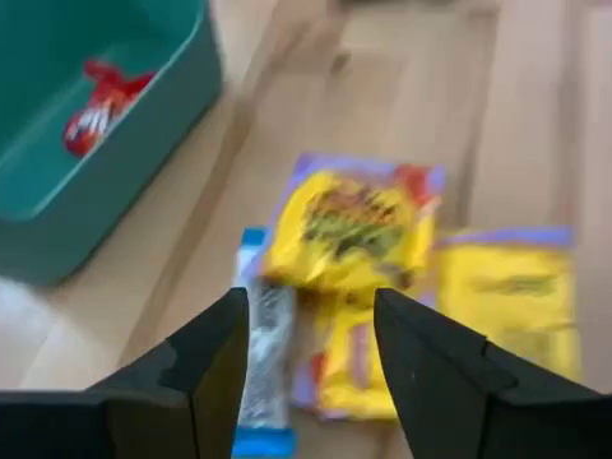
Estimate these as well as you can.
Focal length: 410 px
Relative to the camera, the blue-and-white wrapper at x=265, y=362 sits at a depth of 16 cm.
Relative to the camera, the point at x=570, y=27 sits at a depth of 24 cm.
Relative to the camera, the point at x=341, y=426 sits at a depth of 15 cm.
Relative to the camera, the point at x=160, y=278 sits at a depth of 20 cm.
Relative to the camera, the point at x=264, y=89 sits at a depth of 26 cm.
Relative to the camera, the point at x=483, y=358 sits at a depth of 7 cm.
